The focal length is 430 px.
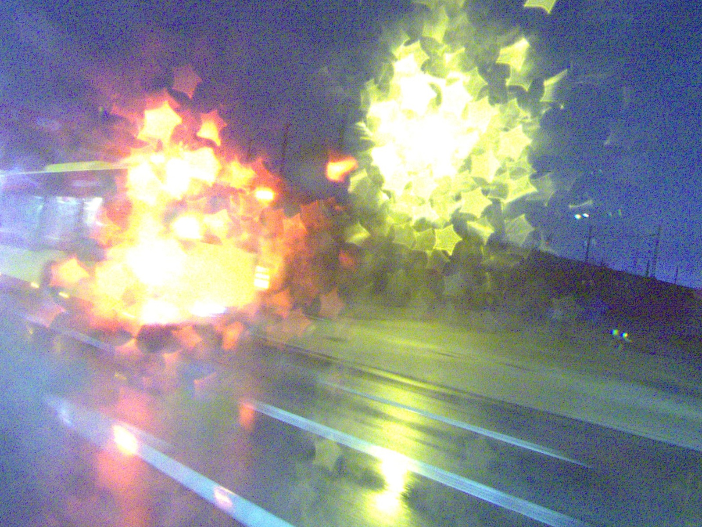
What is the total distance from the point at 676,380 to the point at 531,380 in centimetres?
547

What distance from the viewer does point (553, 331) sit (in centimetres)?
1727

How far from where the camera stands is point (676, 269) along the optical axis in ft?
76.7

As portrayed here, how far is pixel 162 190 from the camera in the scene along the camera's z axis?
6.50 m

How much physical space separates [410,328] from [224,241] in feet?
29.9

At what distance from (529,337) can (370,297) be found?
9210 mm

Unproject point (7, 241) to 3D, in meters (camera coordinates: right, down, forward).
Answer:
(-8.01, -0.49, 9.94)

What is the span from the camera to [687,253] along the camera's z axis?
911 inches

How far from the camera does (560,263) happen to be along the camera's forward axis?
52037mm

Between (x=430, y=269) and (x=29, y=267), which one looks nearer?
(x=29, y=267)

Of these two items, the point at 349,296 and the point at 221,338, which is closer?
the point at 221,338

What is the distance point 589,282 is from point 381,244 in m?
31.9

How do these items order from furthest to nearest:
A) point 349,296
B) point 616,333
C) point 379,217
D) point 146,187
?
point 379,217, point 616,333, point 349,296, point 146,187

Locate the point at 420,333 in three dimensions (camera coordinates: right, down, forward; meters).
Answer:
(2.22, 2.14, 13.74)

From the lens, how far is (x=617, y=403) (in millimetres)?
7385

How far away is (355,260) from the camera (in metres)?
27.0

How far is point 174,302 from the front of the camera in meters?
6.64

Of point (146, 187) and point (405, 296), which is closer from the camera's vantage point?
point (146, 187)

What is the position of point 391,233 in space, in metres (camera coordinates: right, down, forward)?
(3.43, -2.42, 37.23)

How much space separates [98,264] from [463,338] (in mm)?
10397

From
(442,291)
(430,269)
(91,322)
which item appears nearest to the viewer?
(91,322)

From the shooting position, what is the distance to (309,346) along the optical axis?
357 inches

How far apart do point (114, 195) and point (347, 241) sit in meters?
24.1
